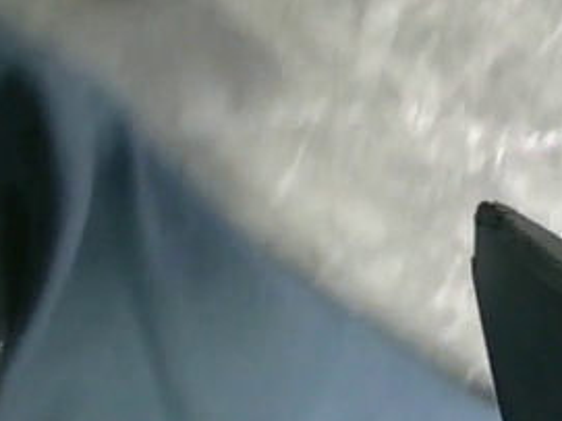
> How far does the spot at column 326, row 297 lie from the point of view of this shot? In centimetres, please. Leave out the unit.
25.8
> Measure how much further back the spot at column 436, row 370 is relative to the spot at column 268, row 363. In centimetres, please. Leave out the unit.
7.5
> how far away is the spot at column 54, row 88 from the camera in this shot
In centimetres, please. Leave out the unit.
15.7
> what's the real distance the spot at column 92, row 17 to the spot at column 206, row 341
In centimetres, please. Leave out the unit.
10.1
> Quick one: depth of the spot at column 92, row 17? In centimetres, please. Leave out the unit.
15.6
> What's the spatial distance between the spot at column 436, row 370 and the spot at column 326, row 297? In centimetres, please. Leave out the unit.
8.6
